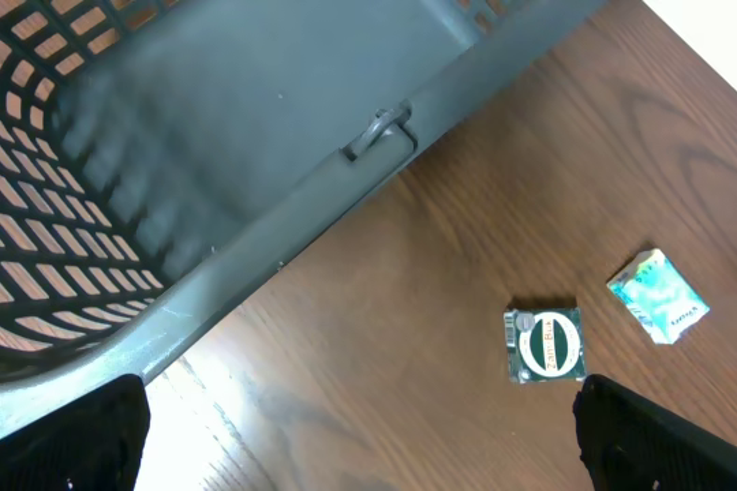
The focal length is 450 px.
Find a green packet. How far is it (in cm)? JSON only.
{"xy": [543, 332], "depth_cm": 38.5}
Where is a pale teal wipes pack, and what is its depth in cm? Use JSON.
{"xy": [650, 287], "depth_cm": 39.2}
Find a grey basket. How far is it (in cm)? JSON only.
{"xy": [138, 172], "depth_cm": 38.9}
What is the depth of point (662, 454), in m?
0.067
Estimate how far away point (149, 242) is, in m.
0.382
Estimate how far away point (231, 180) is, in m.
0.395
